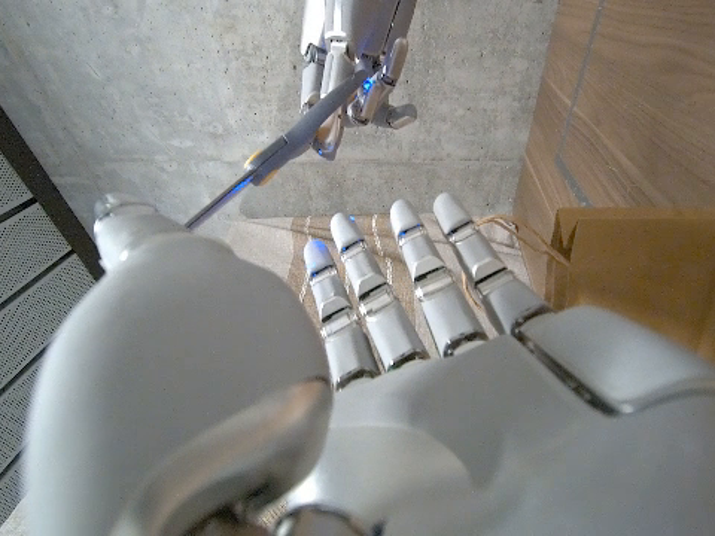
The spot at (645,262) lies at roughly 21.8 centimeters from the camera.
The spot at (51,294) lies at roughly 120.9 centimeters from the camera.
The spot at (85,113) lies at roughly 104.1 centimeters from the camera.
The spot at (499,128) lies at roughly 84.9 centimeters from the camera.
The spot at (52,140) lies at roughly 111.4 centimeters from the camera.
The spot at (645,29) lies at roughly 39.2 centimeters from the camera.
